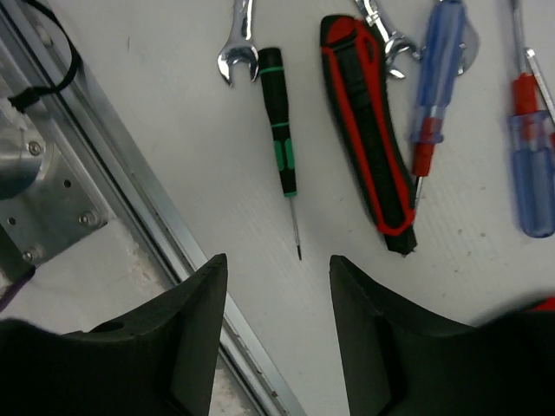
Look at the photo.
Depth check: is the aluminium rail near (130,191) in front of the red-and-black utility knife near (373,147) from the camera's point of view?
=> No
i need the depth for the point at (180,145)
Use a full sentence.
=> The picture puts the point at (180,145) at a depth of 0.248 metres.
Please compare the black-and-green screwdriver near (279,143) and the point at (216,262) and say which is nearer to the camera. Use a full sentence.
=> Of the point at (216,262) and the black-and-green screwdriver near (279,143), the one nearer the lens is the point at (216,262).
